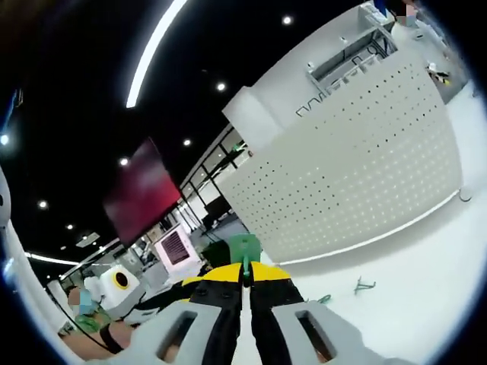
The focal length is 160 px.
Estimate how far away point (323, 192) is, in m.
0.359
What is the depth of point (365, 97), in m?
0.220
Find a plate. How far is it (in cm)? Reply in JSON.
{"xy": [350, 182], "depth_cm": 31.3}
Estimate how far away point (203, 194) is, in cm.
532.8
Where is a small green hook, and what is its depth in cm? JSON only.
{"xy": [245, 247], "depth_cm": 12.5}
